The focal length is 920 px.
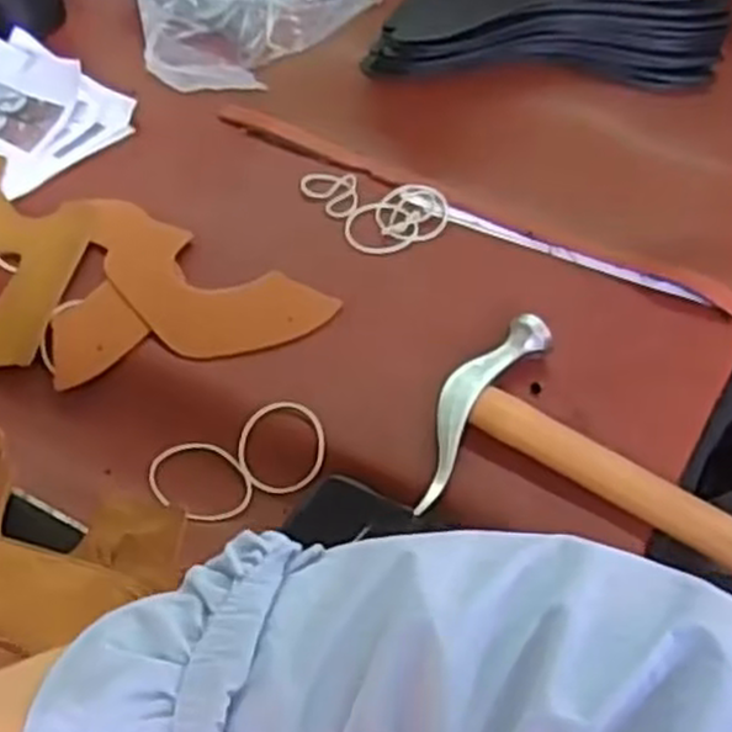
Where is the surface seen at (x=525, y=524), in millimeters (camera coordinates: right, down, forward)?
(83, 83, 470)

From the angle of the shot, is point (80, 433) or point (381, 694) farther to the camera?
point (80, 433)

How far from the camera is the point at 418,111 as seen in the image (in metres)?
0.66

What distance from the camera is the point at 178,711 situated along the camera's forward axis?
0.674ft

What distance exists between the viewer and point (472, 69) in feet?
2.16

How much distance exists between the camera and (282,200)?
62.2 cm

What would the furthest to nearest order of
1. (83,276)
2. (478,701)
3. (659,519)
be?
(83,276) → (659,519) → (478,701)

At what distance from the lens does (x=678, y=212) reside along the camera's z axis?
598 millimetres

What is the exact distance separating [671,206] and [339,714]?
48.6 cm

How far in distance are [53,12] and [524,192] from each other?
0.39 meters

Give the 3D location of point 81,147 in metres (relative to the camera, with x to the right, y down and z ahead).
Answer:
(-0.195, -0.147, 0.665)

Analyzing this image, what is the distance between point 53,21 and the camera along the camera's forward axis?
0.75 meters

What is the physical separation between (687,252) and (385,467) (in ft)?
0.80

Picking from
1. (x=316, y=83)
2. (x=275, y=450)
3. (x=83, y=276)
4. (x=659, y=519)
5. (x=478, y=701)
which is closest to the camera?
(x=478, y=701)

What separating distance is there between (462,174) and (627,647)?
483 millimetres

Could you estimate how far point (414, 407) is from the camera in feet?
1.71

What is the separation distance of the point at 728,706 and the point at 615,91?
1.761 feet

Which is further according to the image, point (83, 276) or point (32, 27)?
point (32, 27)

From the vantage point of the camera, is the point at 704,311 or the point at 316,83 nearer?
the point at 704,311

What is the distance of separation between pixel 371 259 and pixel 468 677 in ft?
1.37

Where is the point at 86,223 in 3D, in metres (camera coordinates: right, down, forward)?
(-0.176, -0.088, 0.605)

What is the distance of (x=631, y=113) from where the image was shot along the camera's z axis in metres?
0.63

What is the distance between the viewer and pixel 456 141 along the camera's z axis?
0.65m
